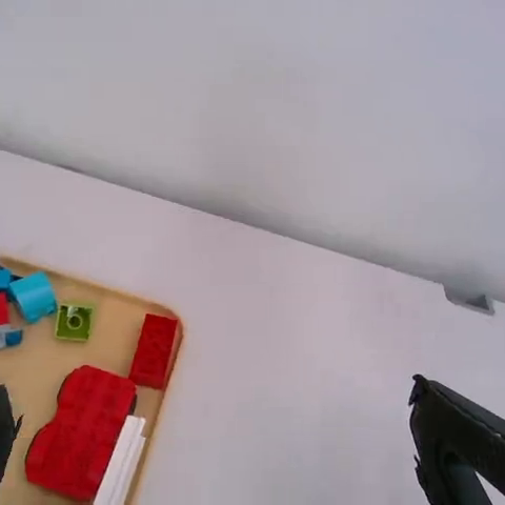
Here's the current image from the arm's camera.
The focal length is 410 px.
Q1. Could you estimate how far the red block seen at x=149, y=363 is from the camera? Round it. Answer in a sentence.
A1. The scene depth at the red block seen at x=149, y=363 is 37 cm.

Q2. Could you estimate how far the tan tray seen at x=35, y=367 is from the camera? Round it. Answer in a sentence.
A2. The scene depth at the tan tray is 36 cm.

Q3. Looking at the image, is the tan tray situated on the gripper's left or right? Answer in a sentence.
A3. From the hand's current position, the tan tray is to the left.

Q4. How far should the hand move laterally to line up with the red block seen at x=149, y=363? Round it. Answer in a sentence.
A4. The arm's lateral step to align the jaws with the red block seen at x=149, y=363 is 5 cm to the left.

